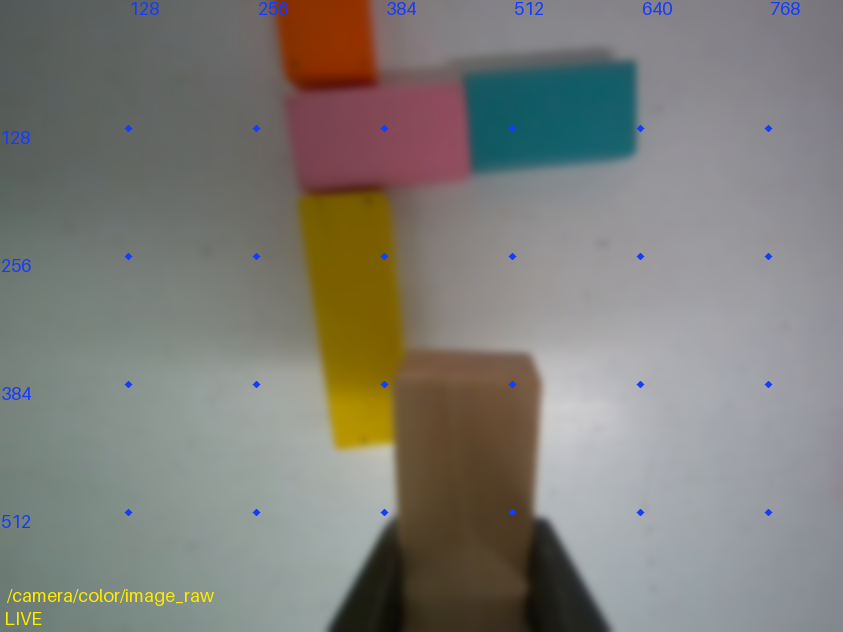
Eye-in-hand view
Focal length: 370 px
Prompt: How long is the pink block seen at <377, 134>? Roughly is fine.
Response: 6 centimetres.

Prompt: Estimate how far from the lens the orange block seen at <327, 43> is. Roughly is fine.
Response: 12 centimetres.

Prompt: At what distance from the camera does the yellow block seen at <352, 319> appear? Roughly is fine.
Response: 14 centimetres.

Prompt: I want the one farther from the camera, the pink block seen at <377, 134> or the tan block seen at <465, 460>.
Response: The pink block.

